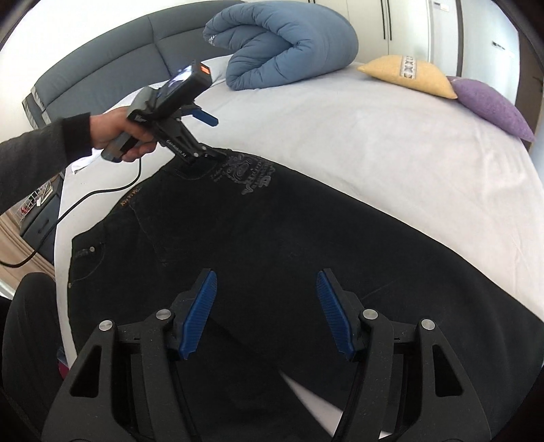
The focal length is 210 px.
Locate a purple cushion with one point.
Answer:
(489, 105)

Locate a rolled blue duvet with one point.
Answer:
(285, 48)

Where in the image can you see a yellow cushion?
[408, 74]

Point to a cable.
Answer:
[68,211]

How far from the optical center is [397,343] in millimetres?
60

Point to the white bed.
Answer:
(391,136)

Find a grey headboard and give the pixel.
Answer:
(102, 67)
